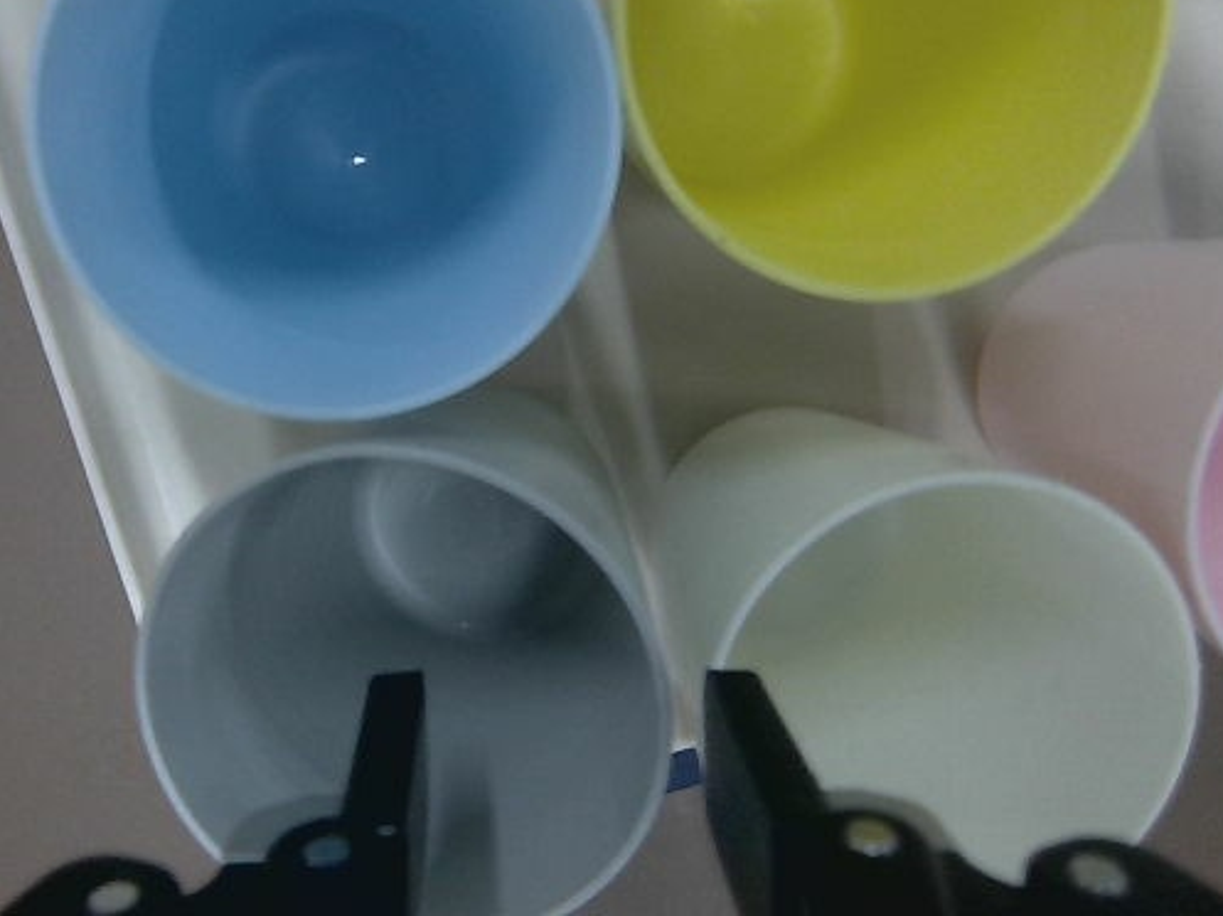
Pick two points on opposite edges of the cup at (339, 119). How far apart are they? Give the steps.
Real span ≈ 7.5 cm
Endpoints: (33, 119), (618, 119)
Apparent span = 618 - 33 = 585 px
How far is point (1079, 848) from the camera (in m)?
0.109
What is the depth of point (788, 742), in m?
0.129
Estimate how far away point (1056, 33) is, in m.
0.168
